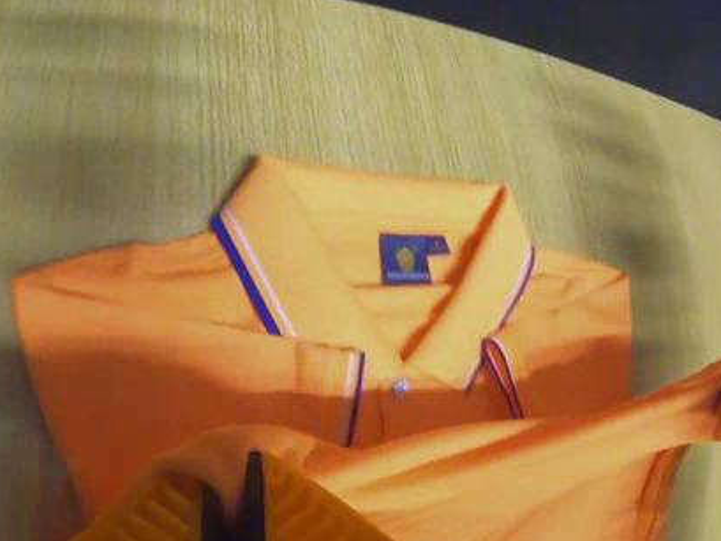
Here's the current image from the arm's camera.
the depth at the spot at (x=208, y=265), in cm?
~23.7 centimetres
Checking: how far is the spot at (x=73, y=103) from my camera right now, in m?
~0.231 metres
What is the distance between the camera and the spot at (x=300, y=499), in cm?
~12.4 centimetres
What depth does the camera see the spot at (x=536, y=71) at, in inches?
~15.4 inches
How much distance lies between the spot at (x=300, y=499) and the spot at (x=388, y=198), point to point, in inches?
~7.7 inches
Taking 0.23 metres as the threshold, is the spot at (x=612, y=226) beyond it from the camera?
yes
